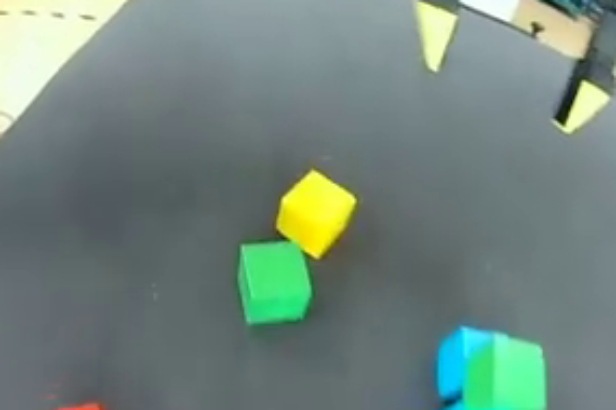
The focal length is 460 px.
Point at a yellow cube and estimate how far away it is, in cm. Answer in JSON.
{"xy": [316, 206], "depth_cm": 24.4}
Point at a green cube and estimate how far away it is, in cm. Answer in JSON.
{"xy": [273, 277], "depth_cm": 21.8}
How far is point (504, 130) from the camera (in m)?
0.356
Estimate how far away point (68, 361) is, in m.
0.213
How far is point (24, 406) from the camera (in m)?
0.197
